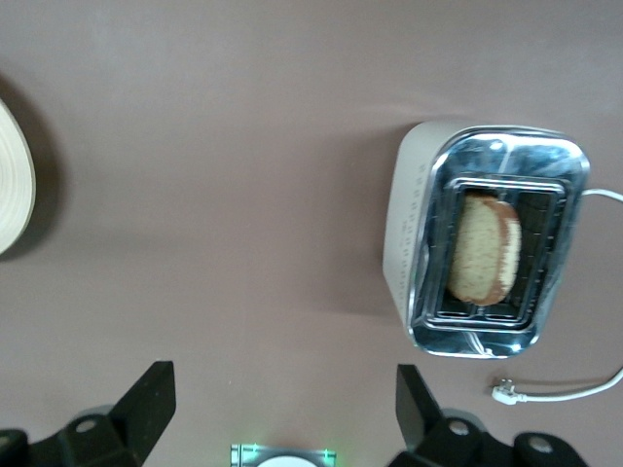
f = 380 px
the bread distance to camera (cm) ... 35.0
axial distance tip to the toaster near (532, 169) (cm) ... 19.3
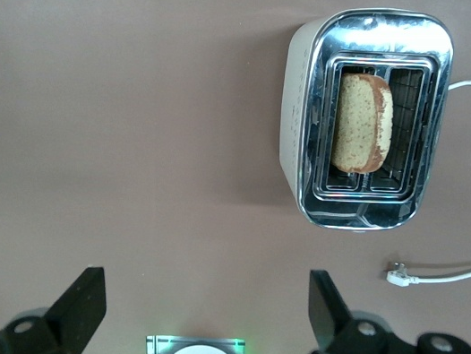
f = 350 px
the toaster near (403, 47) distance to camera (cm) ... 35.2
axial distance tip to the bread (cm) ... 19.4
